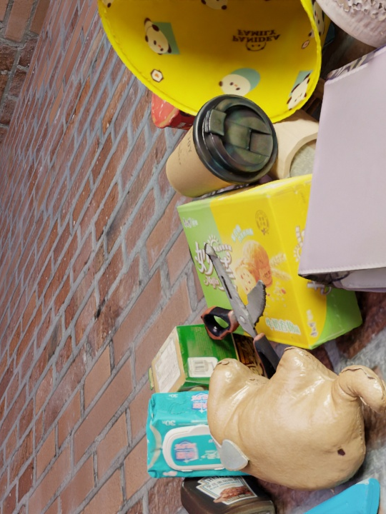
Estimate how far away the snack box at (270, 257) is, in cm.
69.7
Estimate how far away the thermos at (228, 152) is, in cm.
69.7
